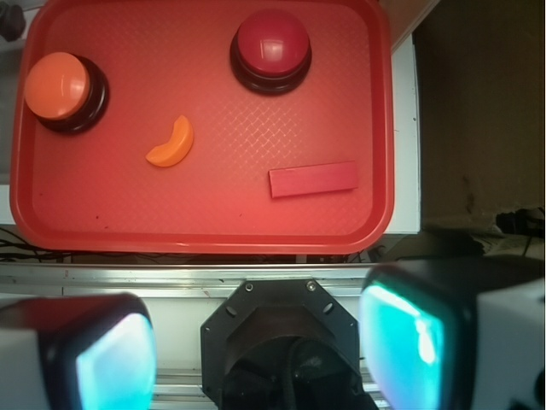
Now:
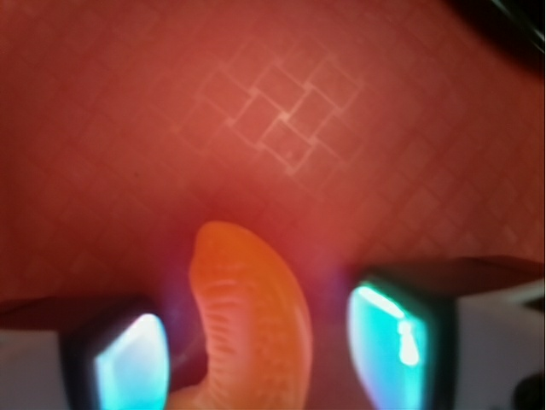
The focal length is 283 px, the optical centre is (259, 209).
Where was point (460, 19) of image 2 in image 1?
[241, 84]
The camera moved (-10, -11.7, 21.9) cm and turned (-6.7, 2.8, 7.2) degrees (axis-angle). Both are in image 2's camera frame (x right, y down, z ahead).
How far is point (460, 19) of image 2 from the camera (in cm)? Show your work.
Same point in image 1: (241, 84)
Lens distortion: too large to triangulate
Estimated depth: about 6.0 cm
